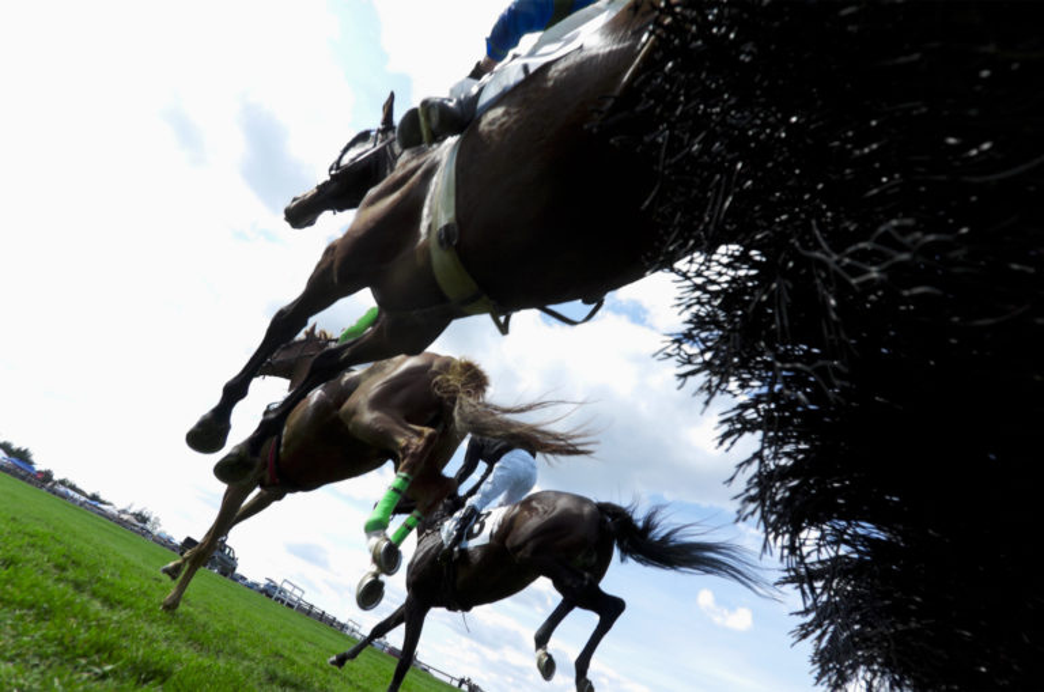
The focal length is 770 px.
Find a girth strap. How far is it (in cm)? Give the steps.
Pixel: (451, 260)
Opposite edges: (431, 186), (509, 325)
Size in pixels = √((509 - 431)² + (325 - 186)²) = 159 px
Actual size ≈ 49.5 cm
Distance = focal length × actual size / size in pixels = 770 × 49.5 / 159 = 239.7 cm
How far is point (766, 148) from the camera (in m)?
1.598
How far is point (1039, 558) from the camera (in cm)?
154.2
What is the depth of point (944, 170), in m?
1.392
